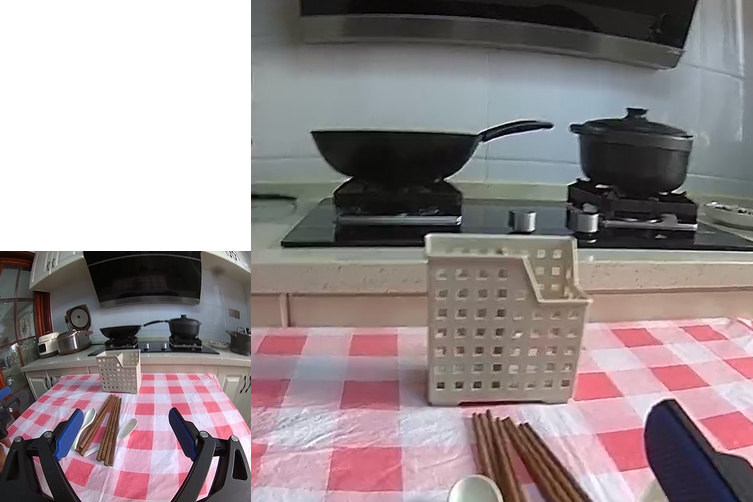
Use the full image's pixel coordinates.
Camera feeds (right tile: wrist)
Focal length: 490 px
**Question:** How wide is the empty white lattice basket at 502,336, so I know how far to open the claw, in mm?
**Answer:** 144 mm

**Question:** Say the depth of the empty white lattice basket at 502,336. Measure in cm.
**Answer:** 43.5 cm

